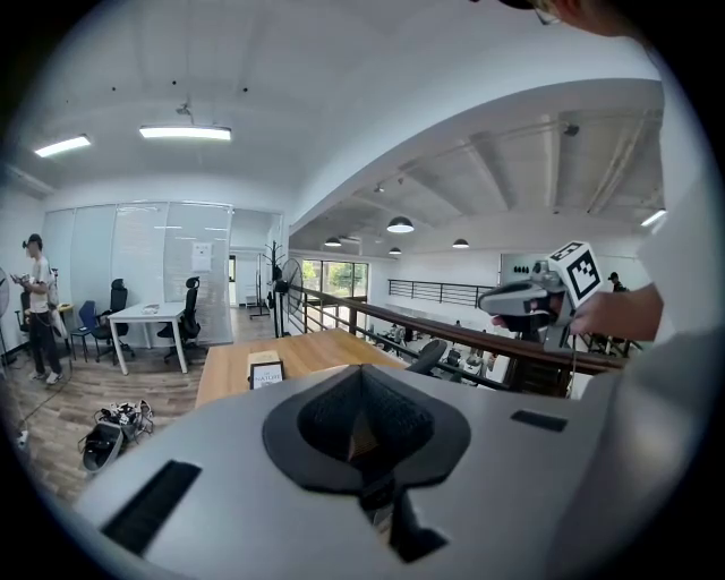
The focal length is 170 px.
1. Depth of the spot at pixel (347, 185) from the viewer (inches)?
roughly 63.0 inches
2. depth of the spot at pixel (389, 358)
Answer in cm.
roughly 95.6 centimetres
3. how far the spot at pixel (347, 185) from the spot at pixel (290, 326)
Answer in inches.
roughly 110.1 inches
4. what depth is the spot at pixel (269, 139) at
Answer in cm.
roughly 217.1 centimetres
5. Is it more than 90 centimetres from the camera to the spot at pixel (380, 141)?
yes
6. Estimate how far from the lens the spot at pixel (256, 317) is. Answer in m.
roughly 4.109 metres
